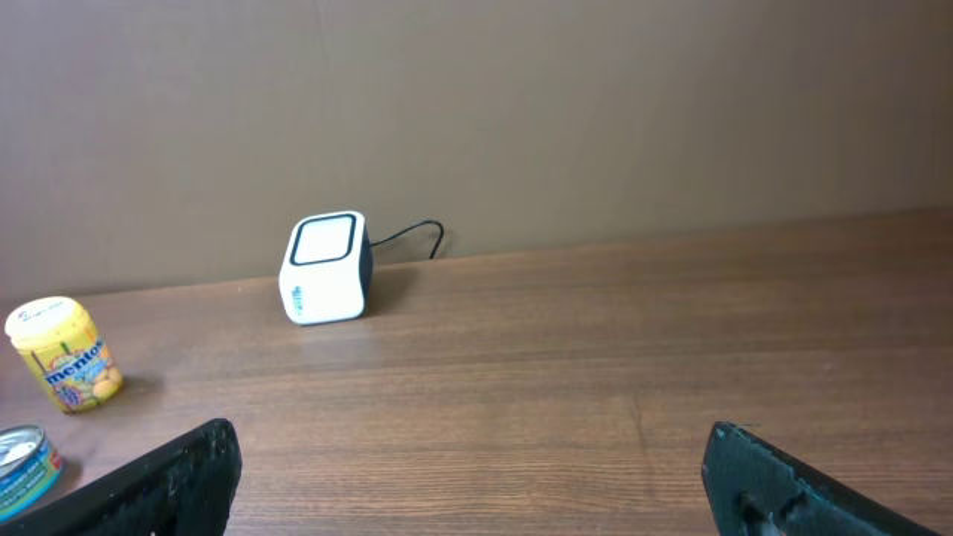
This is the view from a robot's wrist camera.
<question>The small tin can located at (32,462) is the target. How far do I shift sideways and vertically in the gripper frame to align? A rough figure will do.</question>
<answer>Left by 32 cm / down by 21 cm.</answer>
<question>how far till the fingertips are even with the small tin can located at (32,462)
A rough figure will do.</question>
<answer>19 cm.</answer>
